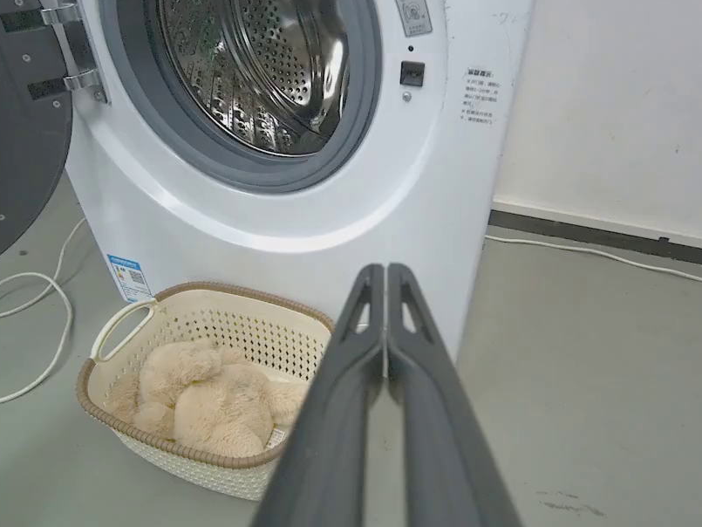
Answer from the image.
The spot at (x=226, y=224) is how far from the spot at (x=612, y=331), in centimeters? 71.1 centimeters
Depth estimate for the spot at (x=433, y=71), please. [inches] 15.4 inches
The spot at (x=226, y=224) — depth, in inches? 24.1 inches
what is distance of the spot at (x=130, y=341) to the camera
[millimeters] 607 millimeters
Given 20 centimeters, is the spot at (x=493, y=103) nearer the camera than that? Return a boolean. false
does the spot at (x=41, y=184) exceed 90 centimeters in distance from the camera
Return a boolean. false
